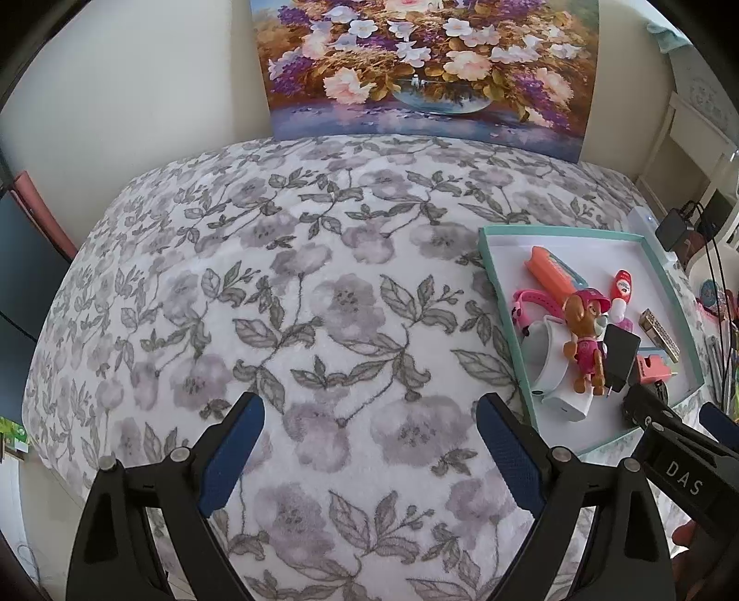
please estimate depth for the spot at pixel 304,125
About 42.9 centimetres from the camera.
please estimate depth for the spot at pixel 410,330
About 25.1 centimetres from the camera.
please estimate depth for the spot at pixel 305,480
About 19.4 centimetres from the camera.
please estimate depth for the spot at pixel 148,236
About 36.3 centimetres from the camera.
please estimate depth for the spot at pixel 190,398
About 23.0 centimetres from the camera.
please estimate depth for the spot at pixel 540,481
About 5.9 centimetres from the camera.
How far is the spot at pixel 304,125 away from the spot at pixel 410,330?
That's roughly 43.9 centimetres.
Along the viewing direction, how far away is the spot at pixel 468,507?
About 17.4 centimetres from the camera.
